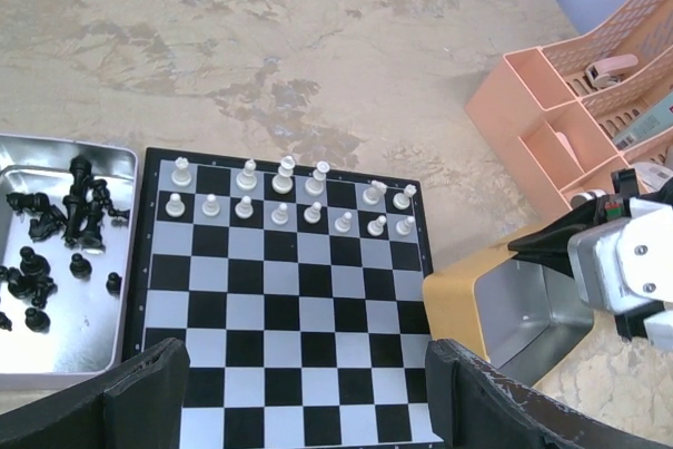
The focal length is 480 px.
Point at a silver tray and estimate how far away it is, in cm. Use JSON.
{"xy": [20, 359], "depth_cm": 35.6}
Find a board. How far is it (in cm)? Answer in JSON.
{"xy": [289, 300], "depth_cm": 42.2}
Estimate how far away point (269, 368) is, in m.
0.393
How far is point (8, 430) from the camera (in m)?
0.075
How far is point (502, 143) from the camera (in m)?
0.588
